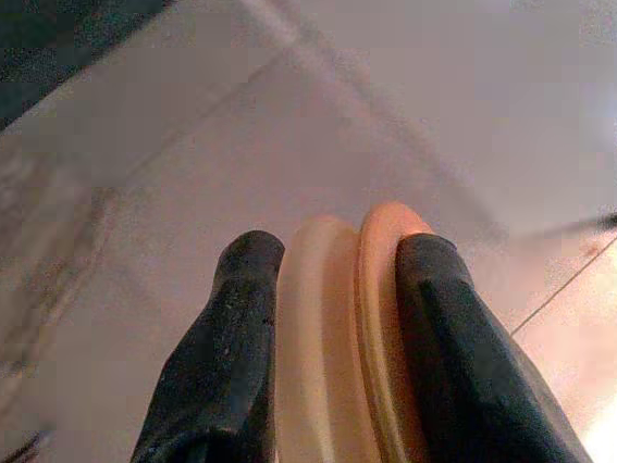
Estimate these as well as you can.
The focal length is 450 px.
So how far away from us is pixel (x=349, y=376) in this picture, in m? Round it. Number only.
0.07
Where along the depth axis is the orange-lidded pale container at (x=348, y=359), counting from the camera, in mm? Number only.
74
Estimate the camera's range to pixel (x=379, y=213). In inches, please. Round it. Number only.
4
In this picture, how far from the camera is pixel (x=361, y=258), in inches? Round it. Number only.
3
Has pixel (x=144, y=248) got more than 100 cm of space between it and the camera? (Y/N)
N.
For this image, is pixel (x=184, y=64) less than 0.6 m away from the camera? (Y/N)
N.
